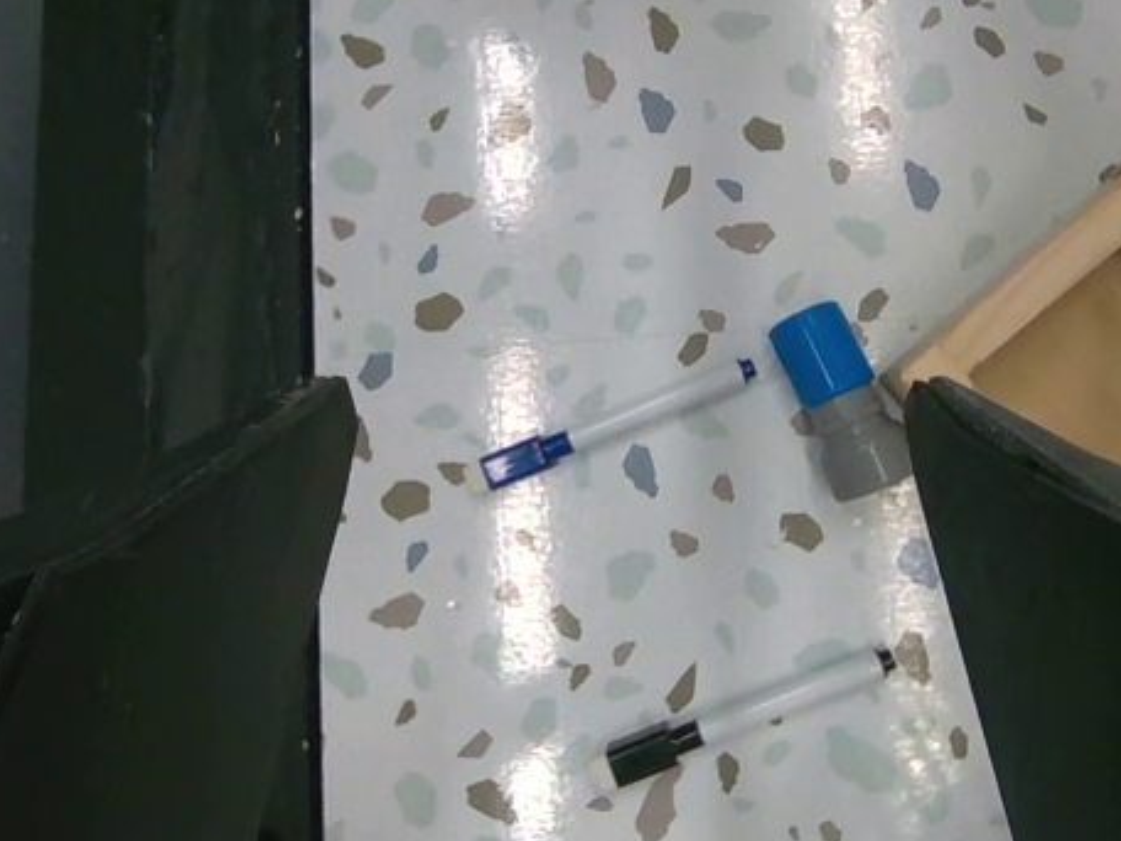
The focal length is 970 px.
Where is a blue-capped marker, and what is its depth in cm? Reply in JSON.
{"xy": [529, 456], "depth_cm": 34.8}
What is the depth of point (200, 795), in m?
0.099
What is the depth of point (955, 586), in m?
0.128
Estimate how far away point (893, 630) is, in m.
0.337
